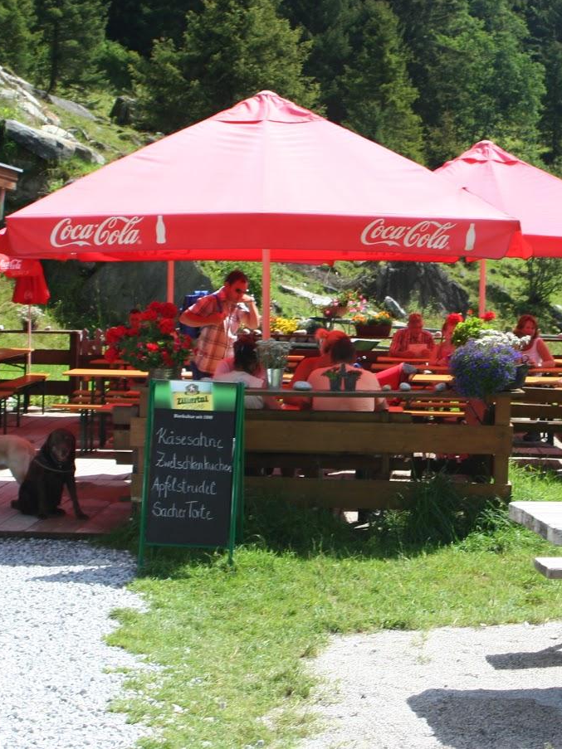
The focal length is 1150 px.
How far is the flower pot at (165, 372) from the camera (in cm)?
763.7
